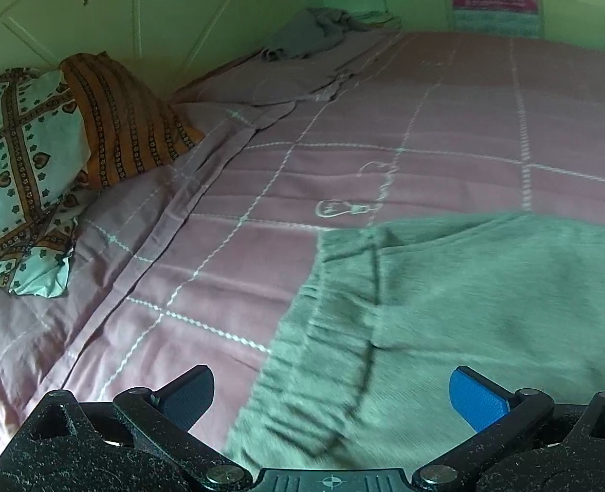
Q: From where this photo was taken, how far away is the surface at [128, 367]? Use millimetres. Number only.
A: 289
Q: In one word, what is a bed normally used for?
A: Sleeping
Q: What's farther from the viewpoint: the surface at [471, 380] or the surface at [541, 22]?
A: surface at [541, 22]
Q: Give me the depth of the grey crumpled garment at [313, 33]. Use millimetres. Number only.
A: 889
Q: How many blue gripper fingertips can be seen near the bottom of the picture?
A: Two fingertips
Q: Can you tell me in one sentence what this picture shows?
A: A robot gripper is held over a bed with a pink checked cover, where a green garment with a gathered waistband is spread out and patterned fabric lies to the left.
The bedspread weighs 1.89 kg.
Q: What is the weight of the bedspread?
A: 1.89 kg
